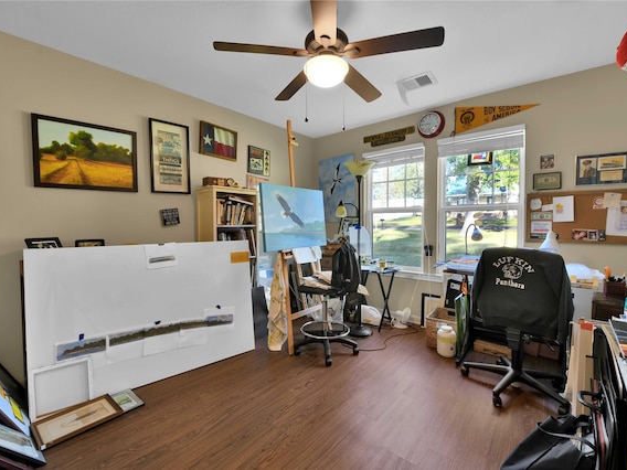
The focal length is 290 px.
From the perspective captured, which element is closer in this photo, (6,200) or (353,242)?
(6,200)

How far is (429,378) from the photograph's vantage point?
2237 mm

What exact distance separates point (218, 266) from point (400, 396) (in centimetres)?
176

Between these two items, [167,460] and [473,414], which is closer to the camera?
[167,460]

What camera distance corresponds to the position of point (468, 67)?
2449mm

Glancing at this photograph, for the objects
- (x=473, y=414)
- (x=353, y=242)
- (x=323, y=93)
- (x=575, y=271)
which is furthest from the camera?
(x=353, y=242)

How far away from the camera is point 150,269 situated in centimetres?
222

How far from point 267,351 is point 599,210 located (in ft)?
10.2

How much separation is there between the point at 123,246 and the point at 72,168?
777mm

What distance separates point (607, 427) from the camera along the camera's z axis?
103 centimetres

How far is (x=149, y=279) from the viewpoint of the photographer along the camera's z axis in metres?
2.21

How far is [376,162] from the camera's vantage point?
3800mm

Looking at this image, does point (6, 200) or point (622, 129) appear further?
point (622, 129)

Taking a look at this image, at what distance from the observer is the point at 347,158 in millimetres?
4003

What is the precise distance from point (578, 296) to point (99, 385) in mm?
3512

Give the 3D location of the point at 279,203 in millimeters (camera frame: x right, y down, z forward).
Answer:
(-312, -288, 2645)

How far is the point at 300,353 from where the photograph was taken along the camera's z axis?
2.66 metres

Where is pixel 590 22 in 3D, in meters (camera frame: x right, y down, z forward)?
(1.78, -1.37, 1.92)

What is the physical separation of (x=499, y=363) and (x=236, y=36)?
3177 mm

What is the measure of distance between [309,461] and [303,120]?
3409 mm

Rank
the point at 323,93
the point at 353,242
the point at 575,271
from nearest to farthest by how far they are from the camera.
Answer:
1. the point at 575,271
2. the point at 323,93
3. the point at 353,242

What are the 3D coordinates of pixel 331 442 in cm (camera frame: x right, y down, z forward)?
(10, 114, 159)

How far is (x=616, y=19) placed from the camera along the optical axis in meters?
1.88
